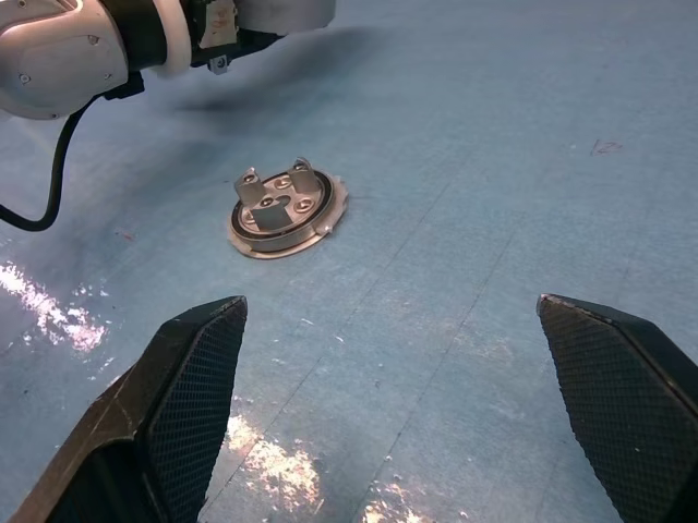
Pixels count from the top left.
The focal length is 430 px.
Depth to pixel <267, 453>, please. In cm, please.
Around 13.4 centimetres.
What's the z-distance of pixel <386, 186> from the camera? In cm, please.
Maybe 21.0 centimetres.
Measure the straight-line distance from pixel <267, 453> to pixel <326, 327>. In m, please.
That's roughly 0.048 metres.
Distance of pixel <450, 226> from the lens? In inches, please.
Maybe 7.1 inches.
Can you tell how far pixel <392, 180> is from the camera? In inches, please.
8.3 inches.
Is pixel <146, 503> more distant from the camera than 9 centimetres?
No
